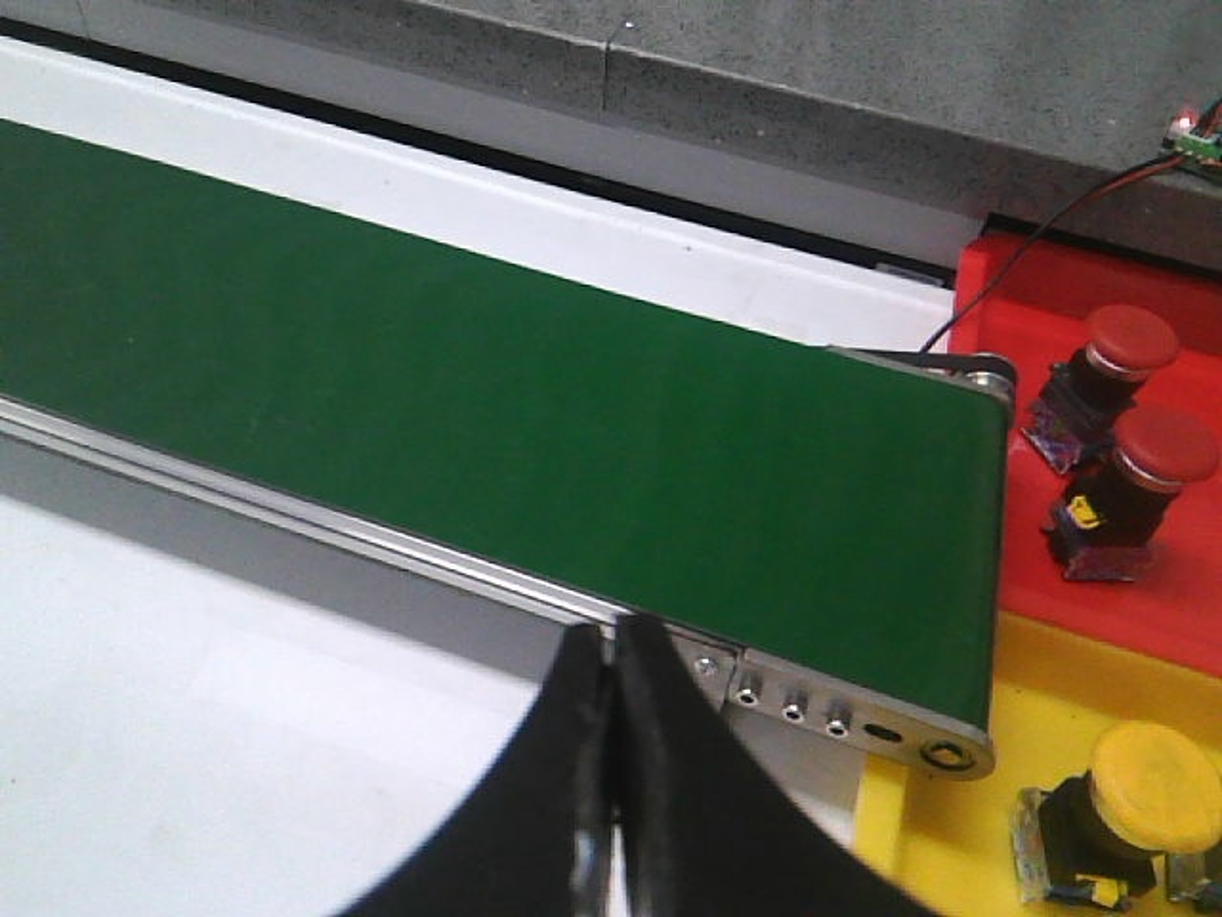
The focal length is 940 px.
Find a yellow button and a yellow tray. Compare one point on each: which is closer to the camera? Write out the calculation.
Yellow button: pixel (1156, 788), depth ≈ 26.6 cm
Yellow tray: pixel (936, 835), depth ≈ 32.9 cm
Comparison: 26.6 < 32.9
Closer: yellow button
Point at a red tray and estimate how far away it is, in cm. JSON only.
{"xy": [1152, 602], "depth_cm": 40.1}
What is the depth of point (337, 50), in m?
0.572
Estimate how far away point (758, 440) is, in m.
0.357
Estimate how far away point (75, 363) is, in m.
0.356
